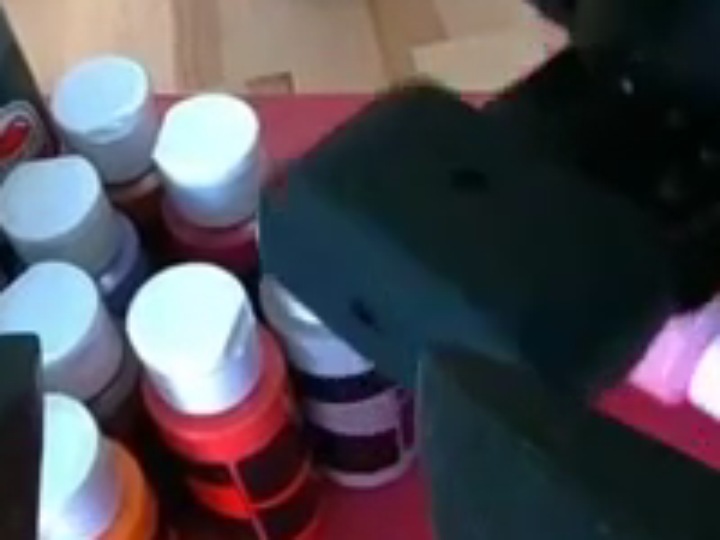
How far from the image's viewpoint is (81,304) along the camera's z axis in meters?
0.255

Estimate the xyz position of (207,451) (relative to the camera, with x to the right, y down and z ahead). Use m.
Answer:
(-0.037, 0.042, 0.273)

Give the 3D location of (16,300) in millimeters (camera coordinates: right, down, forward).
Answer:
(-78, 7, 257)

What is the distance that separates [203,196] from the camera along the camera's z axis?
0.279 metres

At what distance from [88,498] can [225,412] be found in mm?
41

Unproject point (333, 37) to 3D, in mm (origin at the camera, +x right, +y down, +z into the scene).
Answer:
(-12, -87, 438)

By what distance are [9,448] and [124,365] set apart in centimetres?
18.5

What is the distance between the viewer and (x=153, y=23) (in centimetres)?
45.6

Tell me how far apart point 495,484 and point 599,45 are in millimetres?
138

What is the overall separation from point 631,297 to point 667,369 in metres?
0.095

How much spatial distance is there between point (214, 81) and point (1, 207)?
0.172 m

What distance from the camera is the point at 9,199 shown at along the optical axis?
0.900 feet

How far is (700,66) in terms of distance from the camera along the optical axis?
206 mm

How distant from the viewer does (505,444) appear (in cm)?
9.0

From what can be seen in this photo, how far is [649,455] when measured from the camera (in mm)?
86

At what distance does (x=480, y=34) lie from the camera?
43.0 centimetres

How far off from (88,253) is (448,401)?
191 millimetres

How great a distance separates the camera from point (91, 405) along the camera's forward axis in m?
0.262
